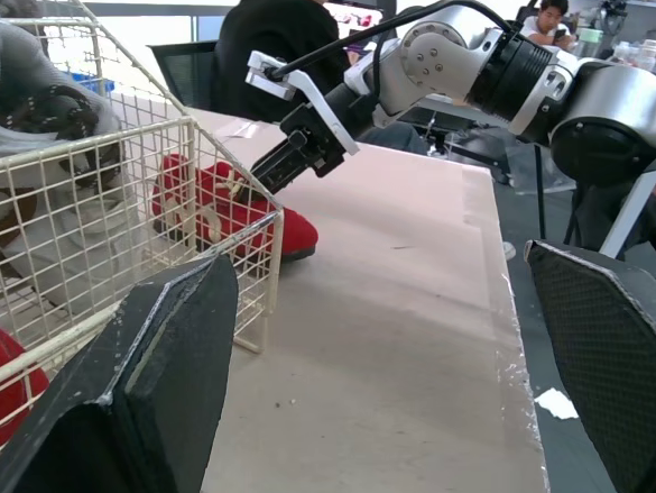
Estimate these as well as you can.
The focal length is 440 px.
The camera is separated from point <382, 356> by 317 millimetres.
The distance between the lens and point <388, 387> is 293 millimetres.
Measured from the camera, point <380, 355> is 317 millimetres away.
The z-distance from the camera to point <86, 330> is 181 millimetres.
